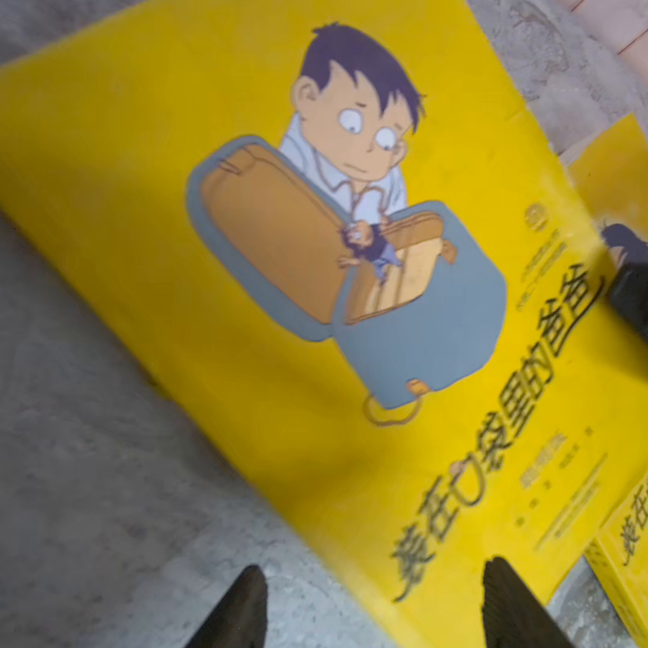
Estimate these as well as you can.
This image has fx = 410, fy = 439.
the yellow cartoon book @ <291, 189> side relative to gripper (left/right)	left
distance camera to the yellow cartoon book @ <291, 189> (centimeters)	11.2
Cam-frame fingertip up/down to face the yellow cartoon book @ <291, 189>	up
